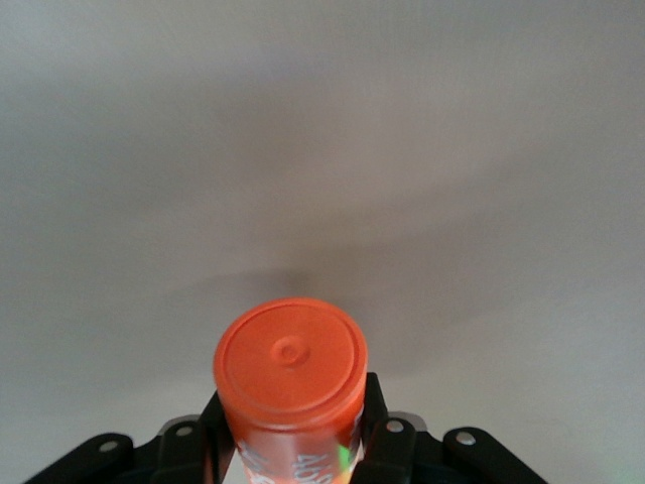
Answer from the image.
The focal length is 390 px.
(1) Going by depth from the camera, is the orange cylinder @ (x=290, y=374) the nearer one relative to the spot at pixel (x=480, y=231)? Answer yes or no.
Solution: yes
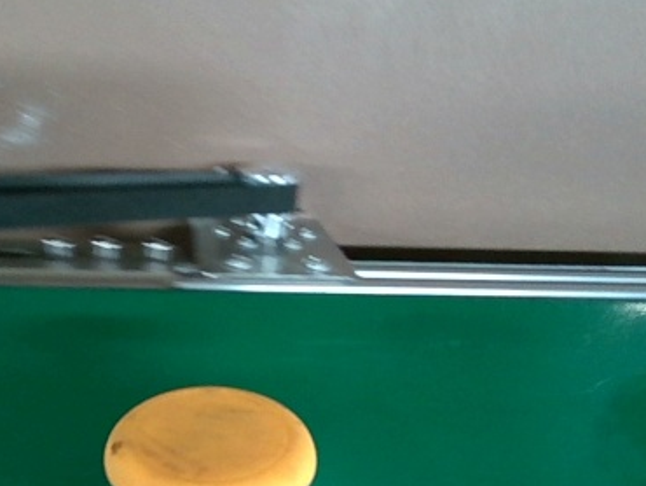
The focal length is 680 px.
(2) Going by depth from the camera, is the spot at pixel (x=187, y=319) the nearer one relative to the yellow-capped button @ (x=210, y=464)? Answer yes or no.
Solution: no
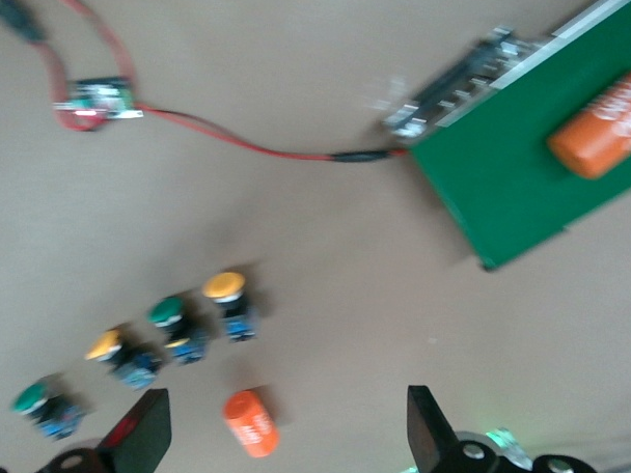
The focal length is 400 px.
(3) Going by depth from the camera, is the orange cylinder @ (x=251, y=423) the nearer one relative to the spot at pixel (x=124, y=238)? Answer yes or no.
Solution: no
